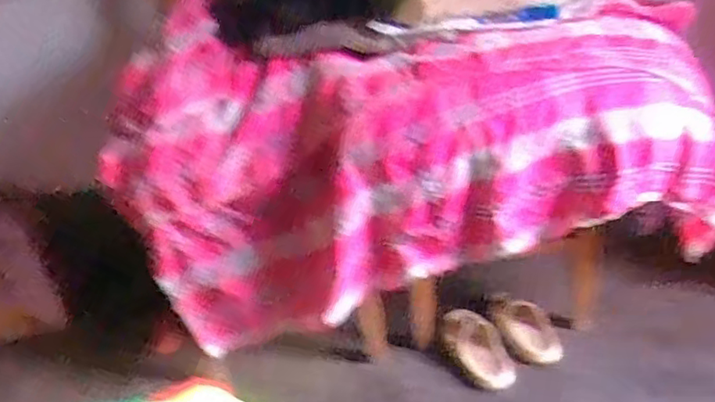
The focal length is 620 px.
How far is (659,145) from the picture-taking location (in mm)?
966

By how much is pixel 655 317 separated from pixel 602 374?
25.1cm

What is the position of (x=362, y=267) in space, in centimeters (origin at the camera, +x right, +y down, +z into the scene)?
(1.0, 11.5, 107.6)

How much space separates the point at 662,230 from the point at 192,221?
0.836 metres

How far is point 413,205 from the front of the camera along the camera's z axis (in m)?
0.984

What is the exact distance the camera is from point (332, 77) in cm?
97.0

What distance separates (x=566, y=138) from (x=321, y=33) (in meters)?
0.453

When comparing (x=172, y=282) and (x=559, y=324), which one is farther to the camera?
(x=559, y=324)

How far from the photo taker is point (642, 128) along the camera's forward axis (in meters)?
0.962

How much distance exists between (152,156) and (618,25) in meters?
0.815

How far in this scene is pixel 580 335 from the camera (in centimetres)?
128.0

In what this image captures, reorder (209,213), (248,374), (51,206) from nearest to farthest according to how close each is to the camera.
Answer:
(209,213) < (248,374) < (51,206)

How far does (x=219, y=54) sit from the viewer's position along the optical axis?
3.533 ft

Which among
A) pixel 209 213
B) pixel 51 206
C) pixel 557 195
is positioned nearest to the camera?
pixel 557 195

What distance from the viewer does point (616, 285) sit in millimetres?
1368

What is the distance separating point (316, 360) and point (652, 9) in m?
0.908

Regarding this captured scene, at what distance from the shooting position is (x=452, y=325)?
126.2 cm

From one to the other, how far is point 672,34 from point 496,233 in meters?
0.497

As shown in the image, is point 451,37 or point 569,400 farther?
point 569,400

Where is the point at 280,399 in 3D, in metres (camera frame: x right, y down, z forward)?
(-0.152, 0.390, 1.219)

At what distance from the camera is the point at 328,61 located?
1004mm

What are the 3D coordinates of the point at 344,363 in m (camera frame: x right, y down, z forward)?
(-0.025, 0.327, 1.246)

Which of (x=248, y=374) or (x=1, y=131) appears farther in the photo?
(x=1, y=131)
